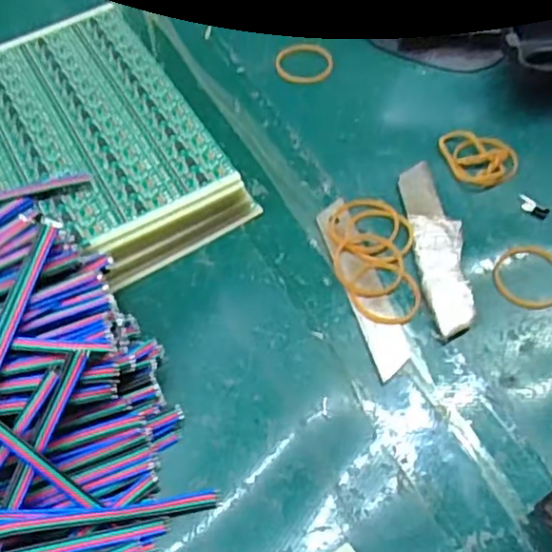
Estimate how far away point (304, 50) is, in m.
0.365
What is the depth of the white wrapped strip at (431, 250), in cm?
29.3
